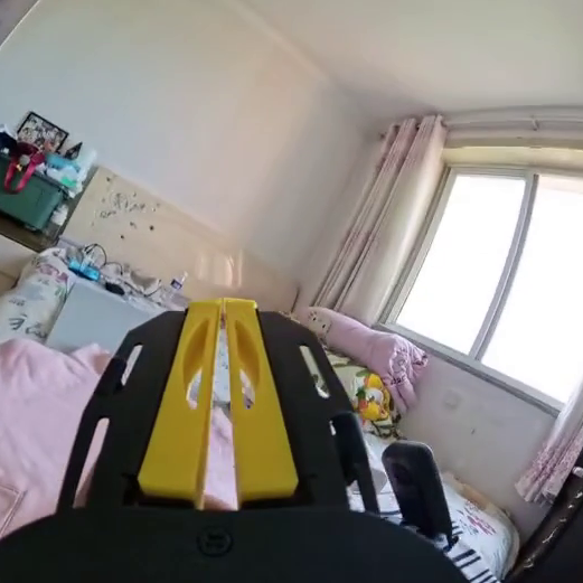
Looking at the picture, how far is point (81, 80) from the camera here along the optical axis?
153.8 centimetres

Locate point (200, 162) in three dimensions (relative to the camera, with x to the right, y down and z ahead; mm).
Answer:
(-667, -1000, 2236)

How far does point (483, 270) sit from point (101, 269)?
2.609 meters

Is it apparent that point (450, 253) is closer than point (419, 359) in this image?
No

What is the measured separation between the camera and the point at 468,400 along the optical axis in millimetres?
1771

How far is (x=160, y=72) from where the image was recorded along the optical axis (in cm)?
185.1

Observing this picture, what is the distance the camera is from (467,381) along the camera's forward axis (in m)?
1.838

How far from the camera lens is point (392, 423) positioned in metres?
1.870

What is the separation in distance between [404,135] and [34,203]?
3.090m

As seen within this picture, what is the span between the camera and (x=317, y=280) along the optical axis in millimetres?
2894

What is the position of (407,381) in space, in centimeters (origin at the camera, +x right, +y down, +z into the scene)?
(71.2, 52.4, 181.2)

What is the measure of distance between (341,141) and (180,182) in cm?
171.8

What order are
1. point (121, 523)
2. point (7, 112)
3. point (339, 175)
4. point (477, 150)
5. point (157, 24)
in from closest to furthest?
point (121, 523)
point (7, 112)
point (157, 24)
point (477, 150)
point (339, 175)

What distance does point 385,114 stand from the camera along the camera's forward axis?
9.620 ft

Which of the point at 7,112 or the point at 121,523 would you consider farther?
the point at 7,112

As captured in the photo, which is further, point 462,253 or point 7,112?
point 462,253

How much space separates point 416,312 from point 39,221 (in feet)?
9.117

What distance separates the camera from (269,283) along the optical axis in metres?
2.898

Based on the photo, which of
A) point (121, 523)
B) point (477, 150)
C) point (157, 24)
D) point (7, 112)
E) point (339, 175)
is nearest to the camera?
point (121, 523)

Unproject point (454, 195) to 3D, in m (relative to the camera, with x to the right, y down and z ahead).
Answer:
(1.485, -0.833, 2.593)

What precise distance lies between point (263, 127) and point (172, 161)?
855 mm

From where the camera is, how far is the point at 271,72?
7.744 ft

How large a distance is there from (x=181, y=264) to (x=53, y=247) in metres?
1.002
